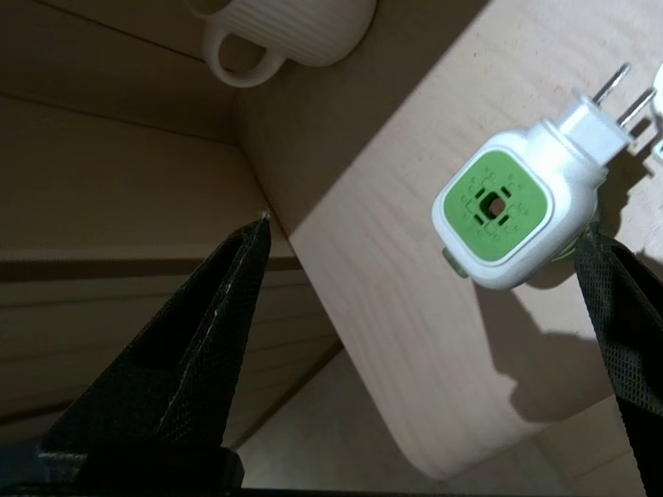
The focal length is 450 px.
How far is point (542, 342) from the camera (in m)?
0.238
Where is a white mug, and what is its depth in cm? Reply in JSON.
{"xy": [307, 32], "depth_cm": 28.7}
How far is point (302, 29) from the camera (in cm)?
28.4
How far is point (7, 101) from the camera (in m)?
0.266
